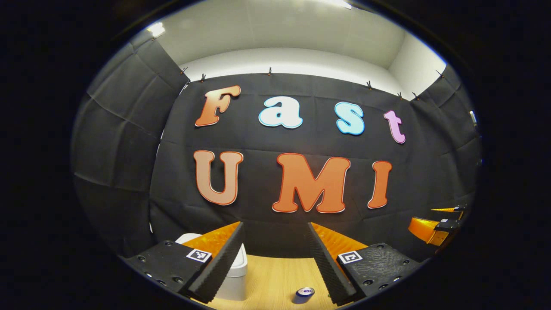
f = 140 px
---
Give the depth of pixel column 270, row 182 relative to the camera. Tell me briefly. 65.3 centimeters or so.
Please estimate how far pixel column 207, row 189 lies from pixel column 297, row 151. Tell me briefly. I'd say 52.7 centimeters.
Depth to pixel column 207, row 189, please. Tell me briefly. It's about 65.9 centimeters away.
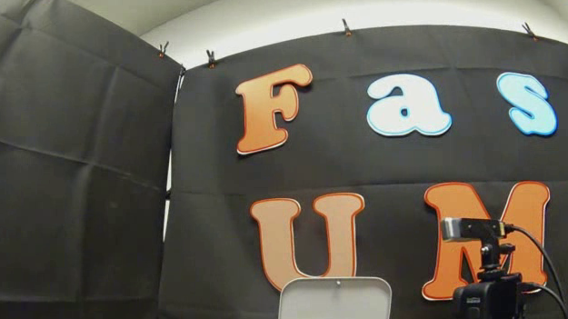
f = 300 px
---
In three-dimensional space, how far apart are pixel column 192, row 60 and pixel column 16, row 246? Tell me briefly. Around 117.2 centimeters, point to point.
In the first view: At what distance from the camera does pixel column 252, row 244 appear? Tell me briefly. I'd estimate 62.1 centimeters.
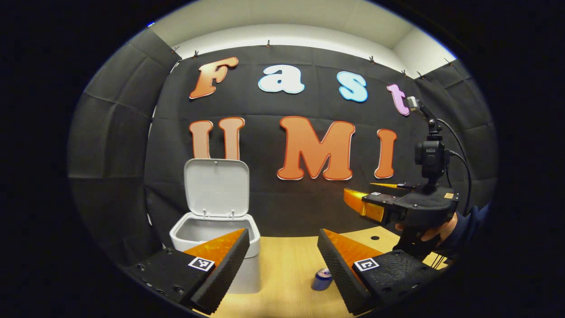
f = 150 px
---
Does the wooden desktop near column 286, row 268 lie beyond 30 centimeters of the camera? Yes.
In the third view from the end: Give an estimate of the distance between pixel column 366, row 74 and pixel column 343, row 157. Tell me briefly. I'd say 85.4 centimeters.
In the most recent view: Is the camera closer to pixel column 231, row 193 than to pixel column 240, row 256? No.
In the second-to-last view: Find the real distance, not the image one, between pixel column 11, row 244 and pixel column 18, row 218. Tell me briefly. ~7.1 centimeters
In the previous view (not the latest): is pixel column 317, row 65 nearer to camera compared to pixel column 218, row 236 No.
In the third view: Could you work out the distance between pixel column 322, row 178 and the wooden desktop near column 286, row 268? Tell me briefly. It's about 50.9 centimeters.
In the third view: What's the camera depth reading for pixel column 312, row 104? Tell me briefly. The camera is 66.3 centimeters from pixel column 312, row 104.
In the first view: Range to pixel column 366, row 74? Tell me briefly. Around 71.8 centimeters.
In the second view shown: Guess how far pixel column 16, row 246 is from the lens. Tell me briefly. Around 40.4 centimeters.
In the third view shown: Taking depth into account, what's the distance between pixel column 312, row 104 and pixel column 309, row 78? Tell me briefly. About 19.7 centimeters, straight-line.
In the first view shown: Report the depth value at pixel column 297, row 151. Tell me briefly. Pixel column 297, row 151 sits about 67.0 centimeters away.
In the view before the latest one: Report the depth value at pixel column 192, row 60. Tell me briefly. I'd estimate 129.5 centimeters.
